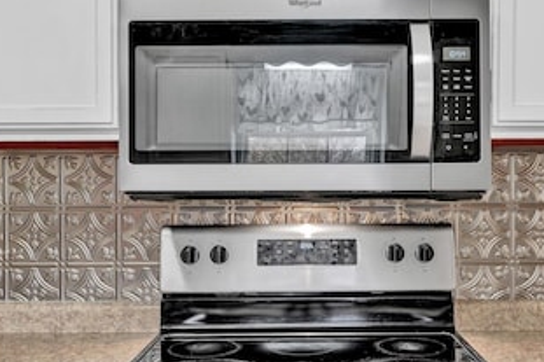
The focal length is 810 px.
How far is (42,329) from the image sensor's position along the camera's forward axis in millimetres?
1949

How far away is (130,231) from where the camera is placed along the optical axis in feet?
6.50

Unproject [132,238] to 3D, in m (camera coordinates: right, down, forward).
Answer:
(-0.34, 0.14, 1.98)

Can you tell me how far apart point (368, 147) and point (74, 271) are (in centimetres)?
82

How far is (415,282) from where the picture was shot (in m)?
1.84

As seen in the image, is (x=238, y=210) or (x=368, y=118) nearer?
(x=368, y=118)

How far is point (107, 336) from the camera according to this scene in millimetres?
1895

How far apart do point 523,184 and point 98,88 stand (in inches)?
39.9

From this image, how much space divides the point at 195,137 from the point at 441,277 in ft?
2.18

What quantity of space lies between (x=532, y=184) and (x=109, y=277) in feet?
3.43

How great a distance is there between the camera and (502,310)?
1.90m

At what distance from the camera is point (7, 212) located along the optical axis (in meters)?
1.99

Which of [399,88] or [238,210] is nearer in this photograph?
[399,88]

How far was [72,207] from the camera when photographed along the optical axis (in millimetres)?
1985

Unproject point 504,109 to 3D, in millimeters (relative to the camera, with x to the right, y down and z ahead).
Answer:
(469, -144, 1621)

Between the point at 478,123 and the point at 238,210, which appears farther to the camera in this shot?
the point at 238,210

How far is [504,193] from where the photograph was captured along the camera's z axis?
1.94 meters

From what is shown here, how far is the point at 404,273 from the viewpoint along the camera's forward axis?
1844 millimetres

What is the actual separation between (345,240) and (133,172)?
1.70 feet

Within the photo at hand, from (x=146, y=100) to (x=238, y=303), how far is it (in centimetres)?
53

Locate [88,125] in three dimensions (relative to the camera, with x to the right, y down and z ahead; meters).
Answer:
(-0.37, -0.11, 1.66)
